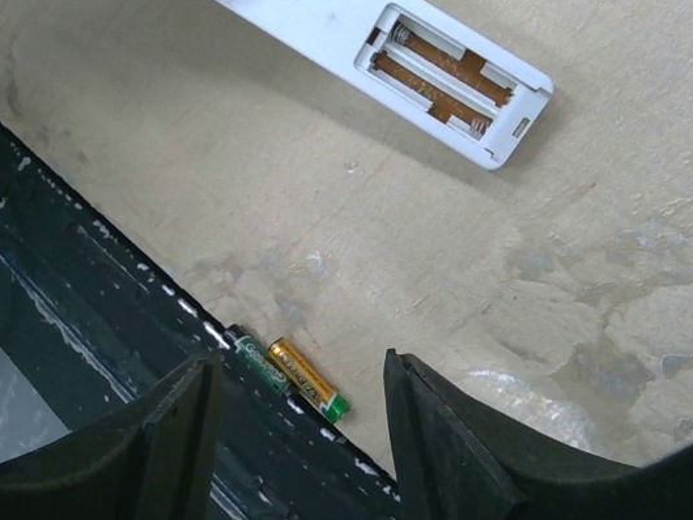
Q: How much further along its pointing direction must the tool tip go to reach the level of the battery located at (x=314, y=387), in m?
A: approximately 0.04 m
